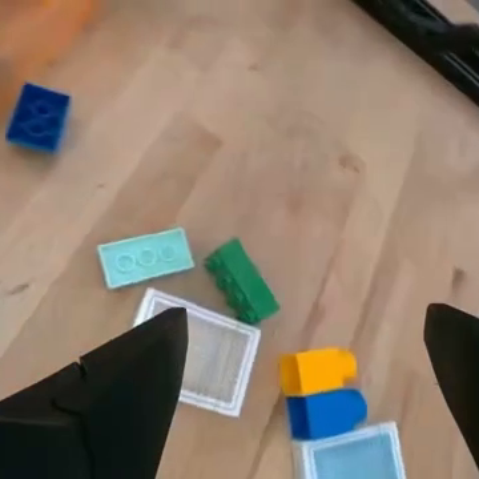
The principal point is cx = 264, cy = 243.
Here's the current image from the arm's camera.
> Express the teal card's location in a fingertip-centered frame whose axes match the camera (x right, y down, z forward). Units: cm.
(-9.7, -0.9, 20.5)
